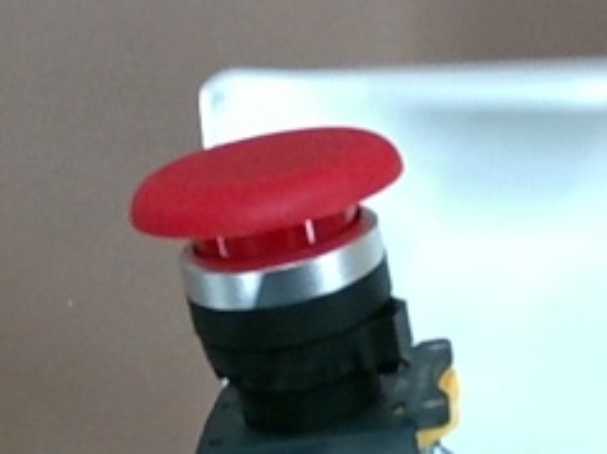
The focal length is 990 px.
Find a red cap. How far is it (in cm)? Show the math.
Location: (276, 197)
Edge pixels: (138, 227), (399, 171)
Size in the image = sqrt((399 - 138)^2 + (227 - 171)^2) = 267 px
Real size: about 3.8 cm
Distance = focal length * real size / size in the image = 990 * 3.8 / 267 = 14.1 cm
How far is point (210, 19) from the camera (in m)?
0.384
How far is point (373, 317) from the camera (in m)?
0.141
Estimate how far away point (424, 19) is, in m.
0.386
